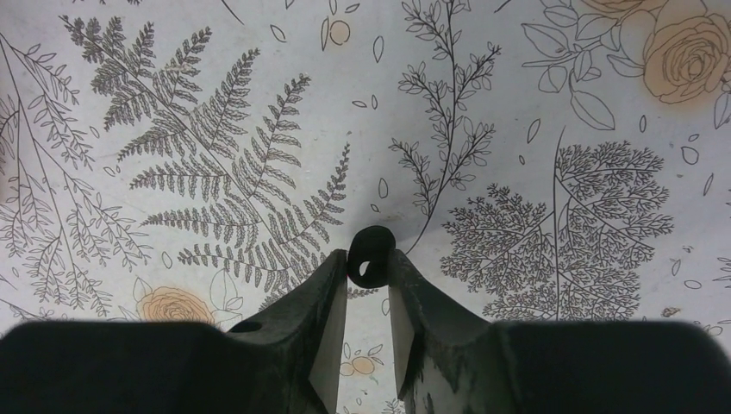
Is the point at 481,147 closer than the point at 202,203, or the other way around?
the point at 481,147

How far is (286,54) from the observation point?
0.131m

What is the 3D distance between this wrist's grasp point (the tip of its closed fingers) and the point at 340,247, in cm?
1.8

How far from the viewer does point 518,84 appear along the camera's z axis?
0.420 ft

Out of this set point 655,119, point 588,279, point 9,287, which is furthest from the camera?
point 9,287

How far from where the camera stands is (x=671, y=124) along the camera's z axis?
12.9 centimetres

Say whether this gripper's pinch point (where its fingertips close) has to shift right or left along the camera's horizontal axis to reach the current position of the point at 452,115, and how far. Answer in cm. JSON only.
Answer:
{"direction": "right", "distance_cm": 3.1}

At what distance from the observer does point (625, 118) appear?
5.11 inches

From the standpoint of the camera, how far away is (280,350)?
44mm

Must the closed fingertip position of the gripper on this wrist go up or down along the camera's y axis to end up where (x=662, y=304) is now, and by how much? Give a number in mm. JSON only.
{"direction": "down", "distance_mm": 22}

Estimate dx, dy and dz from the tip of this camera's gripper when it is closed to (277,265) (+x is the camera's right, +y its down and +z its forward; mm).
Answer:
(-41, 6, 21)

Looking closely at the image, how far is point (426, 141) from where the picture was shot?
140 millimetres

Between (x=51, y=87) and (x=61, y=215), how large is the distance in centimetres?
5.9

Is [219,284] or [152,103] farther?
[219,284]

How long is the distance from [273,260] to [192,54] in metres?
0.089

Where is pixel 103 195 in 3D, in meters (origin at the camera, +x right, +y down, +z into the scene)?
(-0.117, -0.007, 0.162)

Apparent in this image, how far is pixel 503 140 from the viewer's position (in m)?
0.137

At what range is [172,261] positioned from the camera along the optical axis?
6.89 inches

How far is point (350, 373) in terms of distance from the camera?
0.197 metres

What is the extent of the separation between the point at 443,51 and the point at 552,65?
37 mm

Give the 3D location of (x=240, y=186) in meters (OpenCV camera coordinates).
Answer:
(-0.053, -0.010, 0.155)

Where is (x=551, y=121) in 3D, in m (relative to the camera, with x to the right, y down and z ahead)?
(0.065, -0.032, 0.132)

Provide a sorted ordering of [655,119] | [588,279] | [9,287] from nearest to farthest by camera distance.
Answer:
[655,119]
[588,279]
[9,287]

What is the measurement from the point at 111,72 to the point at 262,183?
0.068 meters

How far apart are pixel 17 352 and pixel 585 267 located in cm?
17.5

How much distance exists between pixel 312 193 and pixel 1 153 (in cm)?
13.5

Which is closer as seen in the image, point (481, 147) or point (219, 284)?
point (481, 147)
